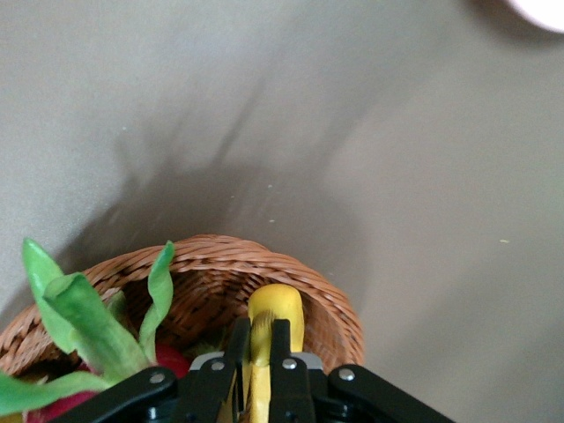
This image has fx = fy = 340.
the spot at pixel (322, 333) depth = 272 mm
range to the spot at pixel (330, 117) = 243 mm
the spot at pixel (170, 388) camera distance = 107 mm
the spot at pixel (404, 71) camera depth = 241 mm
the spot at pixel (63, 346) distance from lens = 172 mm
